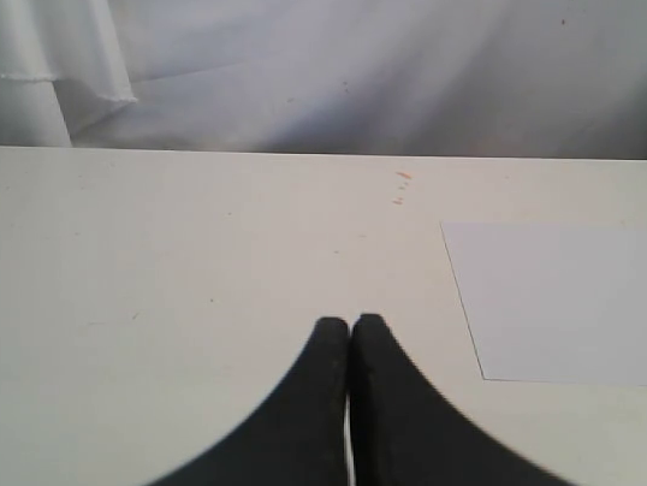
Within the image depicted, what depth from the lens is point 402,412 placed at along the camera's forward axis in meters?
0.084

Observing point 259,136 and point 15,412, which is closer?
point 15,412

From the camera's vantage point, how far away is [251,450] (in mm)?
74

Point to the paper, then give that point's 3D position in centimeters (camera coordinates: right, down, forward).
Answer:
(600, 306), at (21.0, 4.8, 44.6)

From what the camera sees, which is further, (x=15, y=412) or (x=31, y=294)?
(x=31, y=294)

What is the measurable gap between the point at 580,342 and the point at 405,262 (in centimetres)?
14.7

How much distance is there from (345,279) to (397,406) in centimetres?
39.0

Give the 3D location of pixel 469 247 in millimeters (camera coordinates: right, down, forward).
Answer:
(128, 4, 516)

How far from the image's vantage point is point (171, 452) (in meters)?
0.341

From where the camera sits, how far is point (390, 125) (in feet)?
2.649

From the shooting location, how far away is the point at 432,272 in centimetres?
48.3

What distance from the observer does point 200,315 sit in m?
0.440

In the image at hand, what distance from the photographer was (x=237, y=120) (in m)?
0.799

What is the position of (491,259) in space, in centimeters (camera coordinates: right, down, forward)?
(14.3, 1.4, 50.0)

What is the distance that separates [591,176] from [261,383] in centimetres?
44.8

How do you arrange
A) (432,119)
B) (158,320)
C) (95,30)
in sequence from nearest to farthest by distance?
(158,320) < (95,30) < (432,119)

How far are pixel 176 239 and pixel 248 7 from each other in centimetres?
34.9

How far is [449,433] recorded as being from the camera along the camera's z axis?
7.7 centimetres
